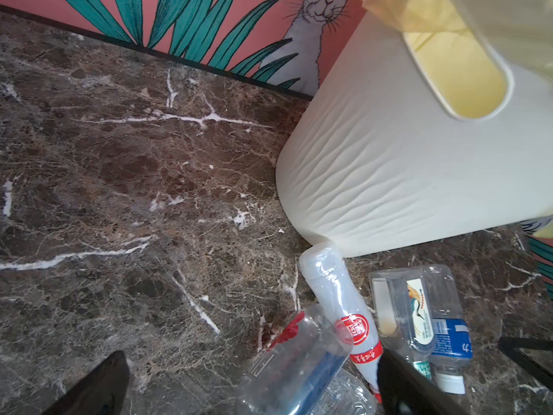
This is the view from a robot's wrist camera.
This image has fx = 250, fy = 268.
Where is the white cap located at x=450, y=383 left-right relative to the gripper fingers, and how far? 26.8cm right
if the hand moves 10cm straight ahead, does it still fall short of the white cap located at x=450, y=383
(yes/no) Yes
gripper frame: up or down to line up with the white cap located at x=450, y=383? Down
